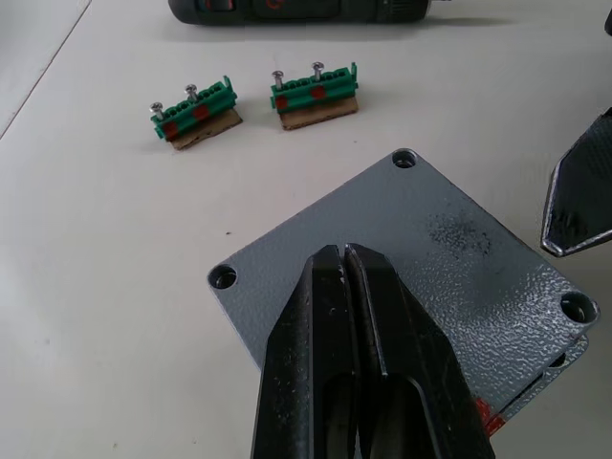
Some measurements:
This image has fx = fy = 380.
Of the two, the pale table at <85, 287> and the square grey lid at <411, 258>, the one nearest the camera is the square grey lid.
The spot at <185, 379> appears at a camera distance of 14.9 centimeters.
Between the spot at <569, 331> and the spot at <234, 180>, the one that lies farther from the camera is the spot at <234, 180>.
Comparing how far the spot at <93, 318> and the spot at <220, 144> are from the camera, the farther is the spot at <220, 144>.
By my estimate, the spot at <295, 242> is 11.2 centimeters from the camera.
The photo places the spot at <131, 177> at a depth of 20.3 centimeters.
A straight line from the spot at <131, 177> to the square grey lid at <411, 258> would be 16.2 centimeters long.
The Euclidean distance from the pale table at <85, 287> to the spot at <569, 331> measures 18.6 centimeters.
